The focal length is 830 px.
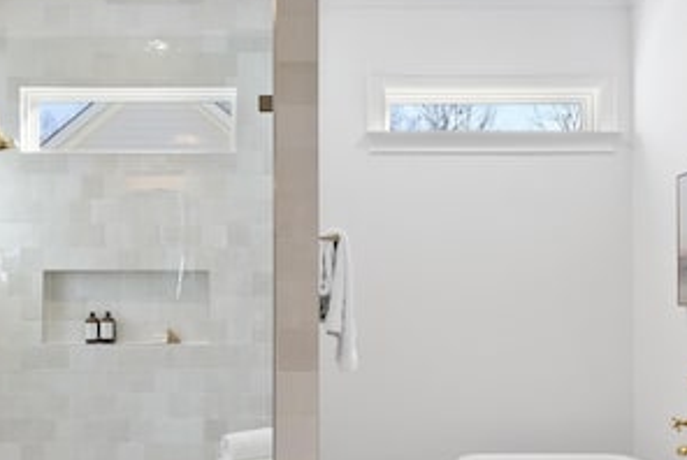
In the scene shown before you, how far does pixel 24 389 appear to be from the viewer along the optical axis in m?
2.21

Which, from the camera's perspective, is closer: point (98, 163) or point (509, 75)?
point (98, 163)

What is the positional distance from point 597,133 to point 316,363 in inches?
90.8

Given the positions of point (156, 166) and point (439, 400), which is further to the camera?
point (439, 400)

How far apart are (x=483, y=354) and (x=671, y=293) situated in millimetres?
859

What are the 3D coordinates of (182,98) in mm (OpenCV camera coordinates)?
(-442, -354, 2289)

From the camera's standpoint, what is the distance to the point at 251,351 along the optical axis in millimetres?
2221

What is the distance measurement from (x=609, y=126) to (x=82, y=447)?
9.54ft

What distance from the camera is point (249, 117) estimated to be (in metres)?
2.28

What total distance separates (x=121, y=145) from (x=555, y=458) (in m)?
2.23

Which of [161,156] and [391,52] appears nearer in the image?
[161,156]

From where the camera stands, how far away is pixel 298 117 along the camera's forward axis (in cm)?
224

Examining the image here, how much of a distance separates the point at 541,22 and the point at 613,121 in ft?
1.91

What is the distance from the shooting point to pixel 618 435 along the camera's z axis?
391cm

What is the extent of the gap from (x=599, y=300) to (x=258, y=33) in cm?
237

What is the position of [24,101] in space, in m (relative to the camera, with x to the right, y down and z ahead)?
(-0.86, -0.34, 2.25)

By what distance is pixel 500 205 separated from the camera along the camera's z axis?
13.0ft

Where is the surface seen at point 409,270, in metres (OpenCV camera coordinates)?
(0.31, 0.20, 3.91)

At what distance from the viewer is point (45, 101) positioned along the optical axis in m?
2.26

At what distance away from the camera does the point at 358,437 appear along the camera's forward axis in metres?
3.84

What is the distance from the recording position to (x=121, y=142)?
2259 millimetres
